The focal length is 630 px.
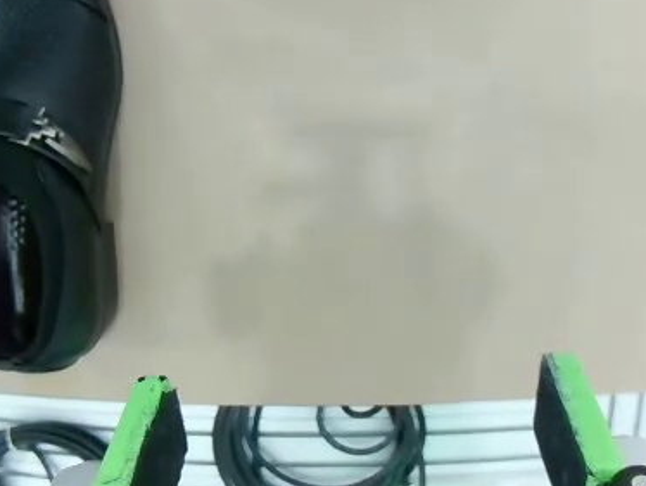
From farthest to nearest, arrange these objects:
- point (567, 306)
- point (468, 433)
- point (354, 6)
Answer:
point (468, 433), point (567, 306), point (354, 6)

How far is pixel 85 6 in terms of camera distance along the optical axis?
316mm

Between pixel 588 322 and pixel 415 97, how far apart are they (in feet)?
0.567

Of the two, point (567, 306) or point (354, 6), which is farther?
point (567, 306)

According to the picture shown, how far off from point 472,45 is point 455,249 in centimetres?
11.8

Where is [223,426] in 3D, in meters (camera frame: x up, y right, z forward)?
(-0.160, -0.087, 0.529)

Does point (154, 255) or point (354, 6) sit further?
point (154, 255)

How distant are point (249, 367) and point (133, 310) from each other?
0.259 ft

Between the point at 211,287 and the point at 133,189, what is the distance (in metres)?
0.074

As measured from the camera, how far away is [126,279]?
369mm

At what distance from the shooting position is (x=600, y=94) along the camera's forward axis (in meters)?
0.340

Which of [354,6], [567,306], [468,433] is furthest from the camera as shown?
[468,433]

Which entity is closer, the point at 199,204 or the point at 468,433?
the point at 199,204

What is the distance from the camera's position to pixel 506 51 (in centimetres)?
33.9

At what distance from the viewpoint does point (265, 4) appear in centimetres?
34.0

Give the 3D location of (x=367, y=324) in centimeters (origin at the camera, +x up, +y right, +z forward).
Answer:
(-4.8, 2.6, 36.7)

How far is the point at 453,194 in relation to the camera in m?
0.353

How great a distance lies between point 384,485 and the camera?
526mm

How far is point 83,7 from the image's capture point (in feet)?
1.036

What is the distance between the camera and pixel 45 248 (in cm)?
28.7

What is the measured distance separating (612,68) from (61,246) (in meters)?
0.322

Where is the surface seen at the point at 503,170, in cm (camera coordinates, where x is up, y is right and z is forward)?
(4.2, 10.4, 35.0)

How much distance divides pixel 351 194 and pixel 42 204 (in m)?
0.169
